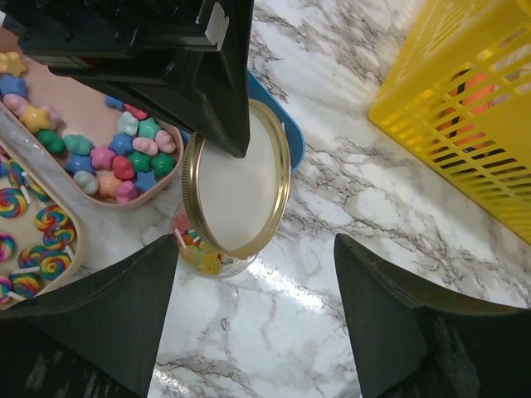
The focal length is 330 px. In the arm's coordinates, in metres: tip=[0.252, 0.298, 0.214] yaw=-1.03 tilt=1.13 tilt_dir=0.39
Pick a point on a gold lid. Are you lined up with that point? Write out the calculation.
Gold lid: pixel (264, 114)
Spot straight below the gripper: (236, 250)
Gap right in the image: about 0.011 m
Gap up in the image: about 0.077 m
Image right, in the arm's axes = (cos(yaw), sin(yaw)) = (cos(-1.03), sin(-1.03)) = (0.515, -0.857)
Image up, in the arm's axes = (-sin(yaw), cos(yaw)) = (0.857, 0.515)
Move = gap right * image right + gap up * image up = 0.011 * (0.515, -0.857) + 0.077 * (0.857, 0.515) = (0.072, 0.030) m
Goal = tip + move = (0.252, 0.298) + (0.072, 0.030) = (0.324, 0.328) m
Distance to move = sqrt(0.072^2 + 0.030^2) = 0.078 m
Lined up (within 0.02 m)? 0.078 >= 0.02, so no
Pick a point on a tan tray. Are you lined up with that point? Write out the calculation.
Tan tray: pixel (80, 104)
Spot straight below the gripper: (236, 250)
Gap right in the image: about -0.127 m
Gap up in the image: about 0.151 m
Image right, in the arm's axes = (cos(yaw), sin(yaw)) = (cos(-1.03), sin(-1.03)) = (0.515, -0.857)
Image up, in the arm's axes = (-sin(yaw), cos(yaw)) = (0.857, 0.515)
Move = gap right * image right + gap up * image up = -0.127 * (0.515, -0.857) + 0.151 * (0.857, 0.515) = (0.064, 0.187) m
Goal = tip + move = (0.252, 0.298) + (0.064, 0.187) = (0.316, 0.485) m
Distance to move = sqrt(0.064^2 + 0.187^2) = 0.198 m
Lined up (within 0.02 m)? 0.198 >= 0.02, so no
